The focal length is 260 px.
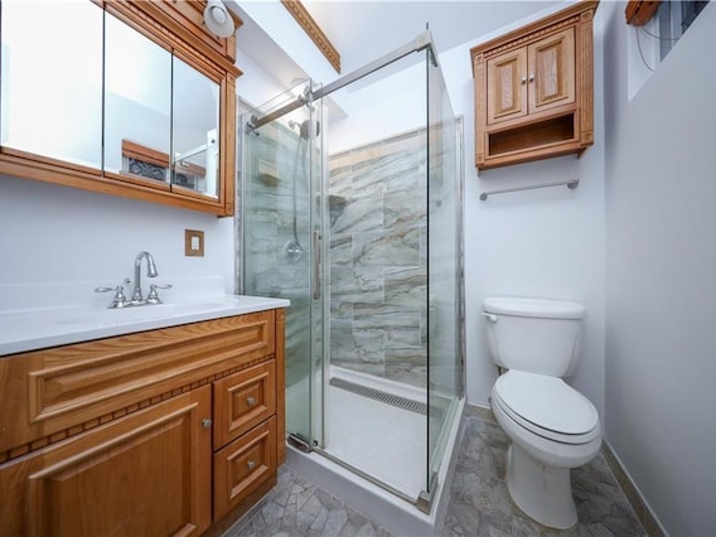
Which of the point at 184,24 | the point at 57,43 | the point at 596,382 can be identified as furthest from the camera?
the point at 596,382

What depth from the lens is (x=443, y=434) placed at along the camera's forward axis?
1.20 m

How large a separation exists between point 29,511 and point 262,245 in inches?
45.2

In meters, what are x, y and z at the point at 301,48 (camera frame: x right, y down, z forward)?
(-0.33, -1.32, 1.57)

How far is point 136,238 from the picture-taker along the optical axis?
110cm

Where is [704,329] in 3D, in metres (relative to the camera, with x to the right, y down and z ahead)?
(1.03, 0.18, 0.72)

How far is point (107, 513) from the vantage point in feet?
2.16

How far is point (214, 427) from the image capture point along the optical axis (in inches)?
34.5

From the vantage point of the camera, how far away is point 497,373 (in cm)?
155

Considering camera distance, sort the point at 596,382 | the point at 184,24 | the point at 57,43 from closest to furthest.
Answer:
the point at 57,43, the point at 184,24, the point at 596,382

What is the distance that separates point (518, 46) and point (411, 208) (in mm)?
997

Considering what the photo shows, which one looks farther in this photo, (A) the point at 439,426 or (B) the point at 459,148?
(B) the point at 459,148

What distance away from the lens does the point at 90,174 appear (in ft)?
3.04

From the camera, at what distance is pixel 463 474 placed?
1192 millimetres

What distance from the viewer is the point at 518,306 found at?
1.33 meters

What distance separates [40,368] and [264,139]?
1.32 m

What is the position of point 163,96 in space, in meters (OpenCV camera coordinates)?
(-0.81, -0.73, 1.14)

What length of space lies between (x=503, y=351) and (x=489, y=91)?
1.41m

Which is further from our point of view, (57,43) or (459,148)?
(459,148)

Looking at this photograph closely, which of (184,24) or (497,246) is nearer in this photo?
(184,24)

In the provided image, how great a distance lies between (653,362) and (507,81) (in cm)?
147

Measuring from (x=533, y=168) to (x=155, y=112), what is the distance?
73.9 inches

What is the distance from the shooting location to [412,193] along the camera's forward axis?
1769mm
